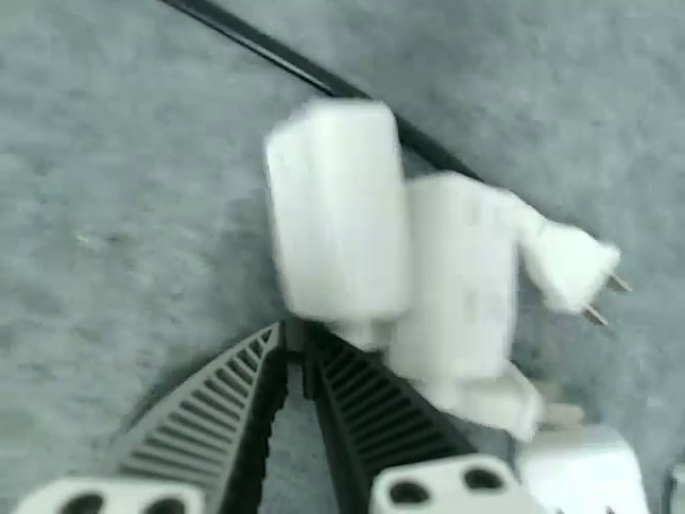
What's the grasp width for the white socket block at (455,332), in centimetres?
The white socket block at (455,332): about 2.7 cm.
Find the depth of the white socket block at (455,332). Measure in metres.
Around 0.118 m.
